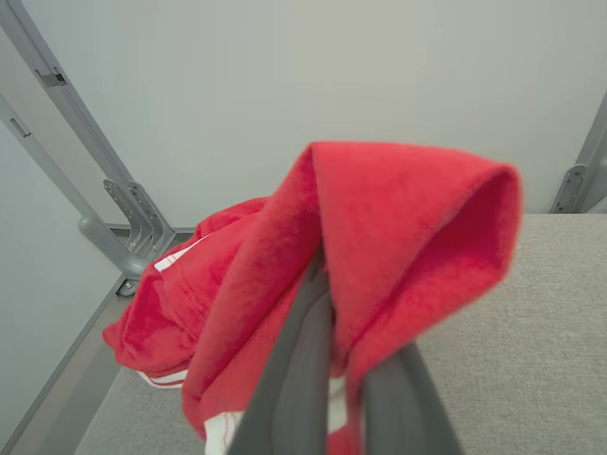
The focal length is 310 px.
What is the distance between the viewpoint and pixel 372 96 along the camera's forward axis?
1.715 ft

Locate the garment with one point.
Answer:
[411, 228]

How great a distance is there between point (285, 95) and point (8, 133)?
0.453 meters

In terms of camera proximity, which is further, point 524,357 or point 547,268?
point 547,268

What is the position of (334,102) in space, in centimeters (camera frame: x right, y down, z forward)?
(5.5, -22.6, 54.4)

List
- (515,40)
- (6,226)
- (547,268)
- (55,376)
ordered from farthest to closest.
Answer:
(55,376) → (6,226) → (515,40) → (547,268)

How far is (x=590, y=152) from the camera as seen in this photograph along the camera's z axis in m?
0.502

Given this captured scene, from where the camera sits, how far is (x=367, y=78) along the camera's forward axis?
503 millimetres

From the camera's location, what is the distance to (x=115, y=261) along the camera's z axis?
2.336ft

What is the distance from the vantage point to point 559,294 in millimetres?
236

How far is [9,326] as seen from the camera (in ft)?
1.736

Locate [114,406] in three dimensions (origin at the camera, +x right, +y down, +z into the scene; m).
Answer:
(-0.155, 0.146, 0.265)

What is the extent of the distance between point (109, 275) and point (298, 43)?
2.034ft

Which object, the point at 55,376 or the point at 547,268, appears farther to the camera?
the point at 55,376

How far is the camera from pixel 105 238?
0.685 m

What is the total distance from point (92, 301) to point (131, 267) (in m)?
0.100

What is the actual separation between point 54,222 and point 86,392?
1.097 feet

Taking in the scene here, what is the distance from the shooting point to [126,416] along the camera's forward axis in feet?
0.833
